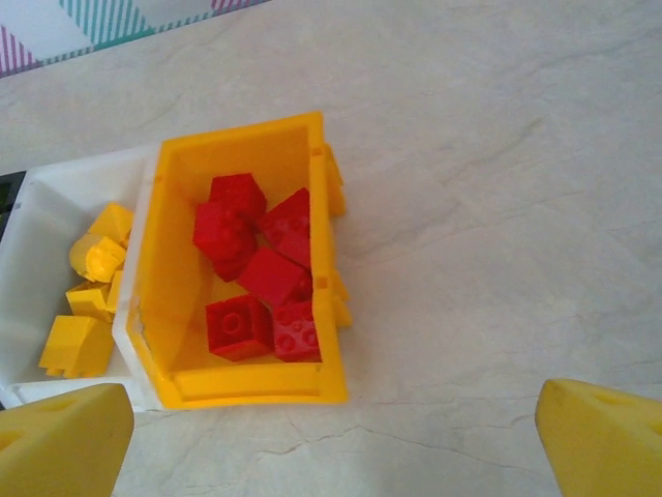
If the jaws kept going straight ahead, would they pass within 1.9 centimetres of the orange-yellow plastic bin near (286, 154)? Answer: no
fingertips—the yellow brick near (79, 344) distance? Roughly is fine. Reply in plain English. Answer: Distance from the fingertips to the yellow brick near (79, 344): 27 centimetres.
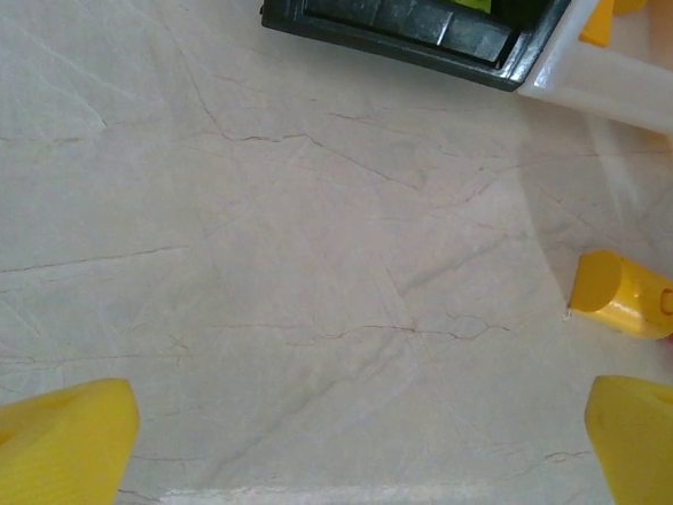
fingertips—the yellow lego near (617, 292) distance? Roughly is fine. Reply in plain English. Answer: Distance from the fingertips to the yellow lego near (617, 292): 17 centimetres.
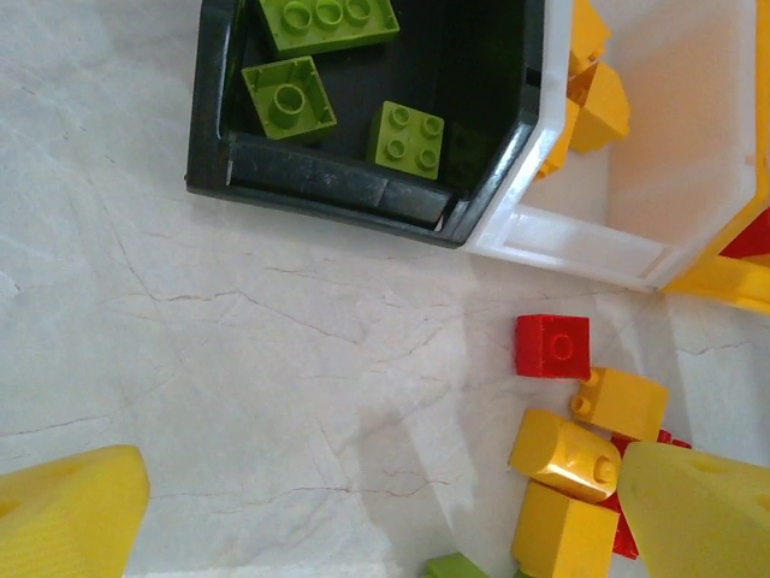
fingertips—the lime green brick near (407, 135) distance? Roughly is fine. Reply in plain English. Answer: Distance from the fingertips to the lime green brick near (407, 135): 17 centimetres.
